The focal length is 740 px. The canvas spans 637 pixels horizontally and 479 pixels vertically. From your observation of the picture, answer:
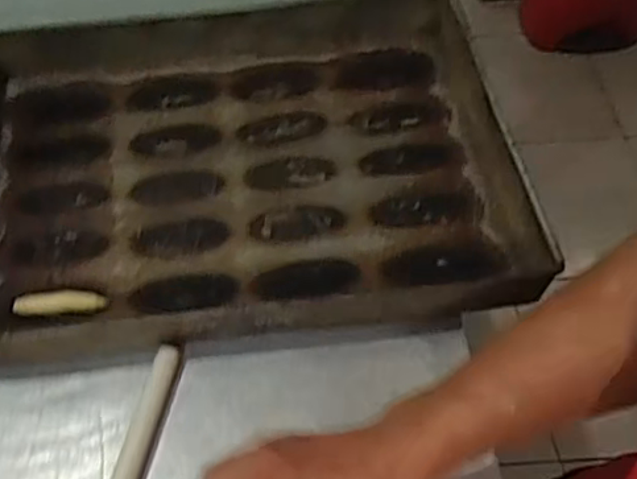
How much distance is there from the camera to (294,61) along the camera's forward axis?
0.814 metres

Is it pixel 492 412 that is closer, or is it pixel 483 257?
pixel 492 412

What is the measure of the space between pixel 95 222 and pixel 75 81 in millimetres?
184

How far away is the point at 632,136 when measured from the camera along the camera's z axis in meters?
2.012

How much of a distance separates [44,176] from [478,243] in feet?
1.386

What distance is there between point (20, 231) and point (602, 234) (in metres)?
1.599

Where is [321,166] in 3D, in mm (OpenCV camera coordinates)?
(1, -72, 743)

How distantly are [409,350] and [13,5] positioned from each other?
0.613m

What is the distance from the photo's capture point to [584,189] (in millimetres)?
1966

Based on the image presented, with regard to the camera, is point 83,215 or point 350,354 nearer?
point 350,354

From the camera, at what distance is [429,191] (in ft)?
2.402

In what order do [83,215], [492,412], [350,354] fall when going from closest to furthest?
[492,412]
[350,354]
[83,215]

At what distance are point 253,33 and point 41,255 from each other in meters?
0.326

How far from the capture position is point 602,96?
205.6cm

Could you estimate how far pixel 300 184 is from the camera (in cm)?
73.1

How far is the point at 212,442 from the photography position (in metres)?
0.594

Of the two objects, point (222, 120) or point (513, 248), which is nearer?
point (513, 248)

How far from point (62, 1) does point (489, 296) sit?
0.597m

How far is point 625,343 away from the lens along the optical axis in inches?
17.27

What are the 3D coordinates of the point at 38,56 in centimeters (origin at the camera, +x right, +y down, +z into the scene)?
(-29.4, -19.3, 76.0)

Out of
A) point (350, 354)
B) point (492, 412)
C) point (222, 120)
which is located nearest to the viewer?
point (492, 412)

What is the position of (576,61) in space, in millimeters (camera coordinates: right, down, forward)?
(698, -485, 2121)

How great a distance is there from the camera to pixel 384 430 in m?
0.448
